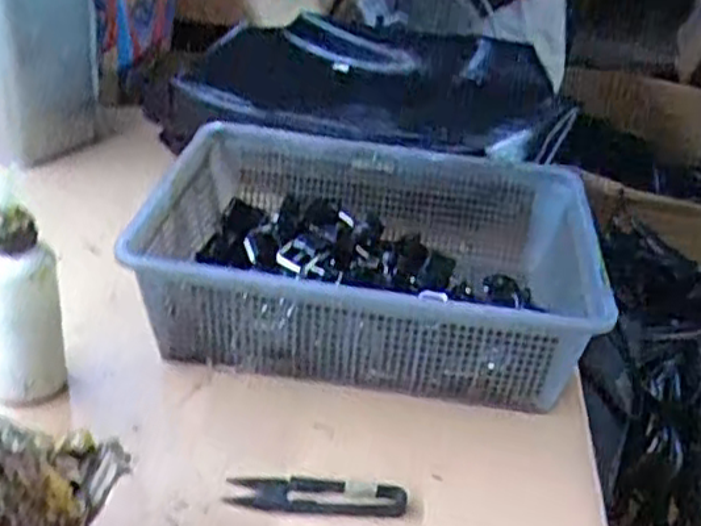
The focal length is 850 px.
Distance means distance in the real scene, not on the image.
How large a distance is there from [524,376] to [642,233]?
0.911 meters

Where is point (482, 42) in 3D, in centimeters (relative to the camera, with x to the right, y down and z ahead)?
(15.4, -25.8, 98.6)

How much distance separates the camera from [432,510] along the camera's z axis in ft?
1.547

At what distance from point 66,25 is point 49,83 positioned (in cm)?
5.6

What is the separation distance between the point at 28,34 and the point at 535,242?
1.576 ft

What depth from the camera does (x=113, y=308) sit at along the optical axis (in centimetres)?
61.9

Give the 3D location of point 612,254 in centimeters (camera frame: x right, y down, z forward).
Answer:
(40.9, -1.3, 131.3)

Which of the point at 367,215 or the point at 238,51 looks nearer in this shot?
the point at 367,215

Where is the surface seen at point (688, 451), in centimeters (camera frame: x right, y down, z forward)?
(42.0, 23.5, 104.0)

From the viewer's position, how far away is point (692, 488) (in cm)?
103.1

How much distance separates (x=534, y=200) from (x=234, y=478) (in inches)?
13.63

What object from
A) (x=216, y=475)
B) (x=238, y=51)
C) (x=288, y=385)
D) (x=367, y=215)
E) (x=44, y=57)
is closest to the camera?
(x=216, y=475)

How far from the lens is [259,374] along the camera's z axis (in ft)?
1.821

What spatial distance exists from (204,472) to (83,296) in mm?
199

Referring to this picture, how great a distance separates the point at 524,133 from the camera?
0.842 m

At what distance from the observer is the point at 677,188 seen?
249.1 cm

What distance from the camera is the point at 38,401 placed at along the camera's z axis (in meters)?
0.517

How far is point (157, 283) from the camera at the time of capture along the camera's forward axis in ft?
1.699

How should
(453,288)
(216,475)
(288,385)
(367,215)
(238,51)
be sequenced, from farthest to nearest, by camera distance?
(238,51), (367,215), (453,288), (288,385), (216,475)

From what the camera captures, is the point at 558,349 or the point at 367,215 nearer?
the point at 558,349

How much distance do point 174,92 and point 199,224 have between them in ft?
0.605

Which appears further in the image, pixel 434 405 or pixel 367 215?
pixel 367 215

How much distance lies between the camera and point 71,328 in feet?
1.909
